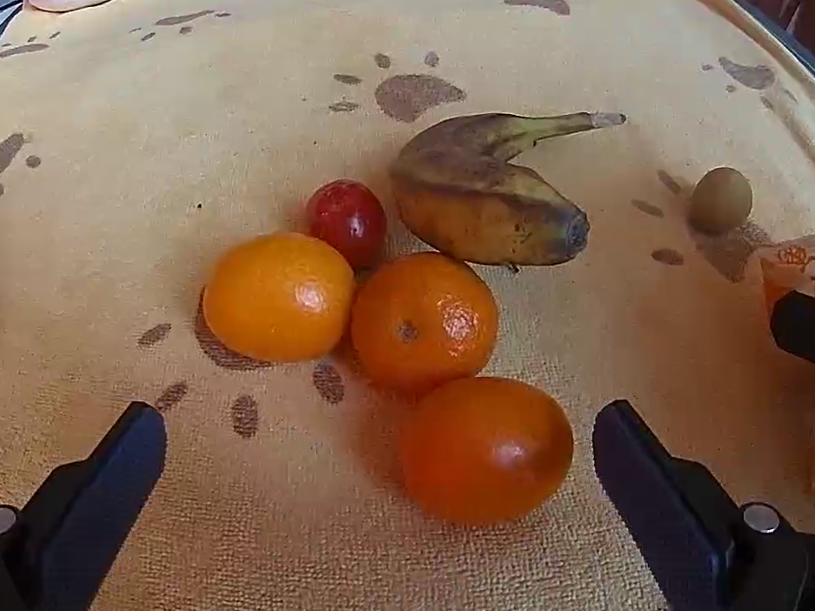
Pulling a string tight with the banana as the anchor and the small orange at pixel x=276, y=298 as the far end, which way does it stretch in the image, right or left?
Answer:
Left
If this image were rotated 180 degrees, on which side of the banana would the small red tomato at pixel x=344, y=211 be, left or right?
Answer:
Right
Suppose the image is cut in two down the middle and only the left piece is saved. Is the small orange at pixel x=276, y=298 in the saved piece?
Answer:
Yes
